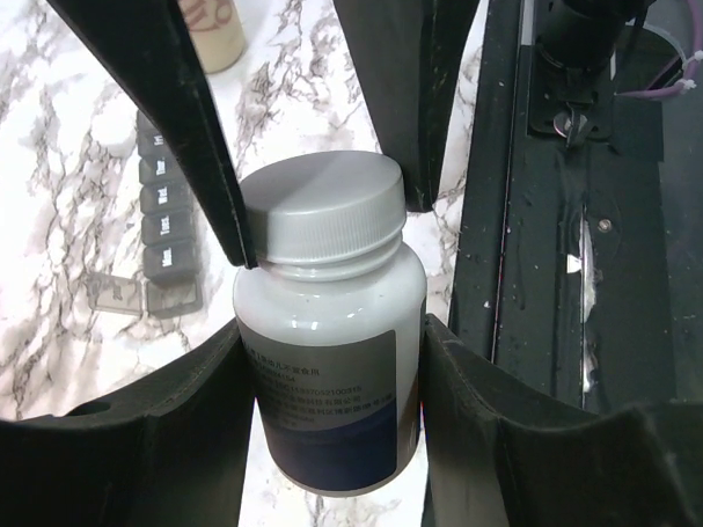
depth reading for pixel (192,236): 0.36 metres
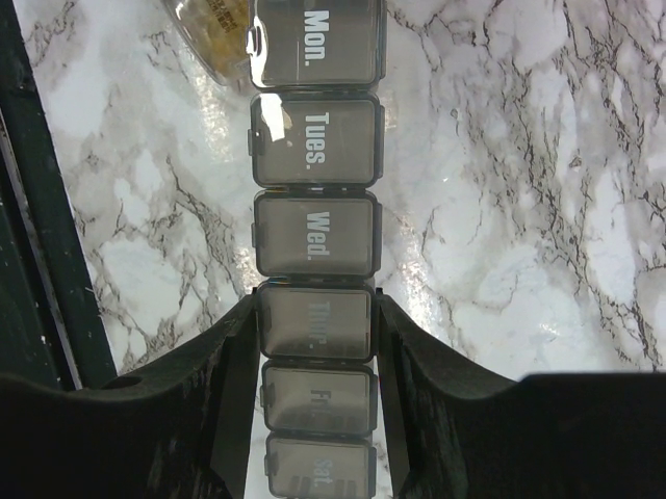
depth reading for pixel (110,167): 0.22 metres
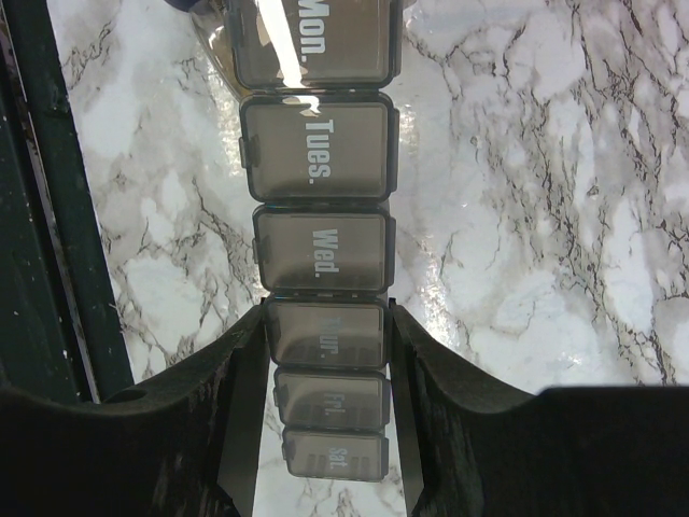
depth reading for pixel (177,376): 0.09 metres
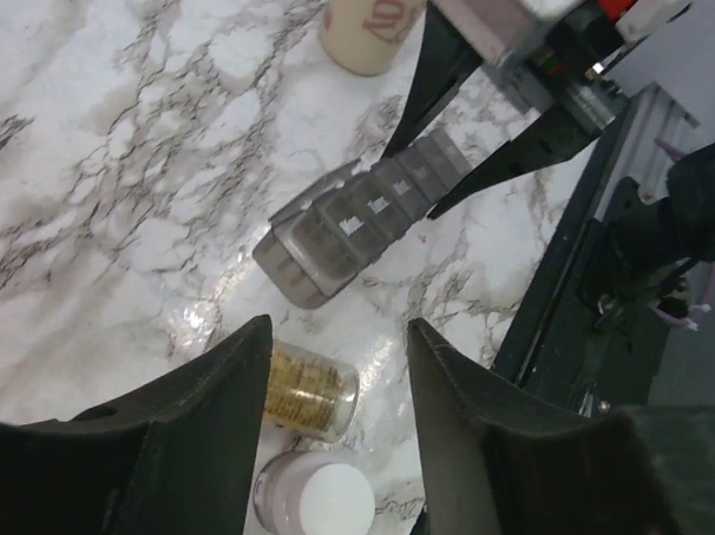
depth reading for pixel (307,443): 0.30 metres
